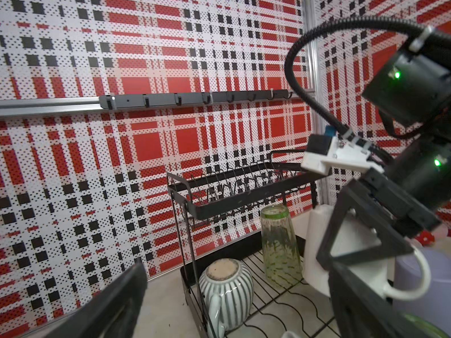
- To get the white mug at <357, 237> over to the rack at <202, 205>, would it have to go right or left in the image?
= left
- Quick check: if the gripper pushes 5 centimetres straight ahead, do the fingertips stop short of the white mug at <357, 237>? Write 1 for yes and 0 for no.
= 1
